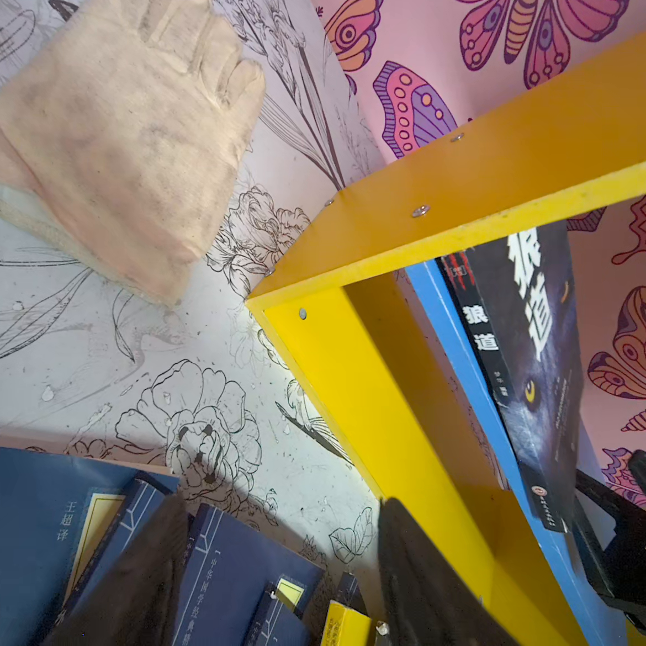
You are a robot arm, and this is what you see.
**Suppose the beige glove located at (x=100, y=152) is dragged straight away from the yellow book located at (x=351, y=619). Which way does it move in the camera's view, right or left?**
Left

**After the yellow book located at (x=351, y=619) and the beige glove located at (x=100, y=152) trade places, the yellow book located at (x=351, y=619) ends up on which side of where it started in the image, right or left?**
Left

